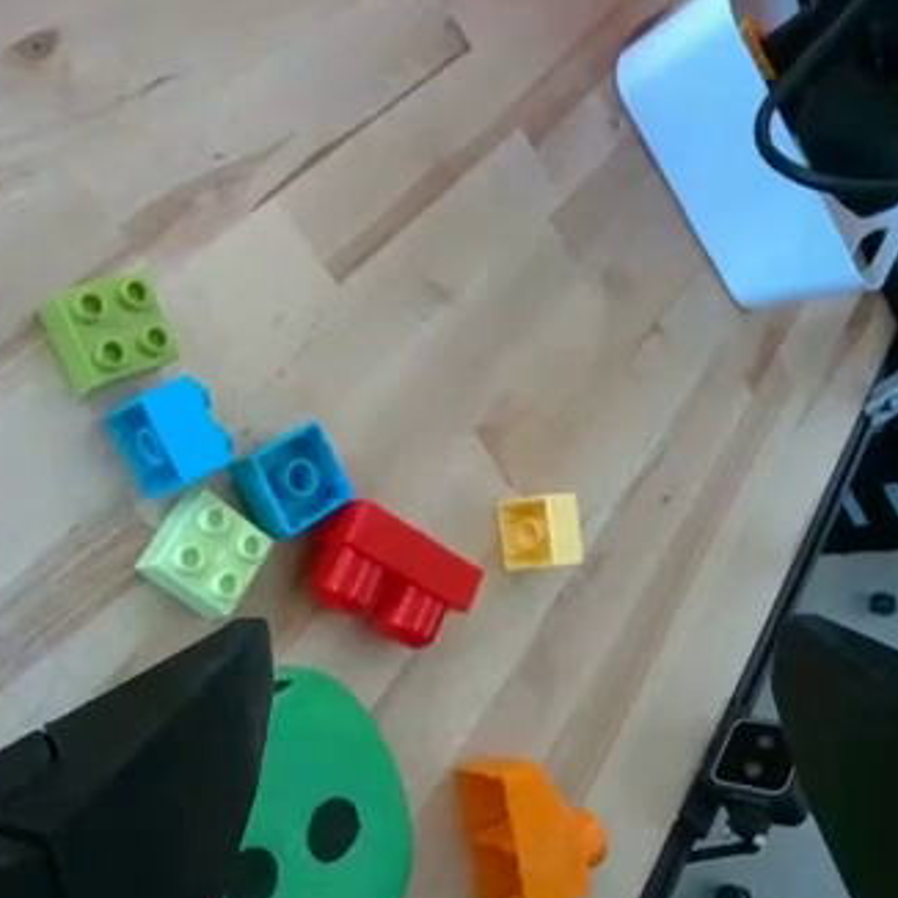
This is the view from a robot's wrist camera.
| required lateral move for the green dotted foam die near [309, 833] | left |
